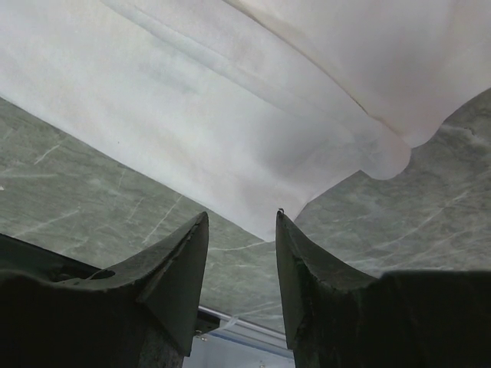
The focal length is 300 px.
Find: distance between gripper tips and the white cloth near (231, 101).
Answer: approximately 6.4 cm
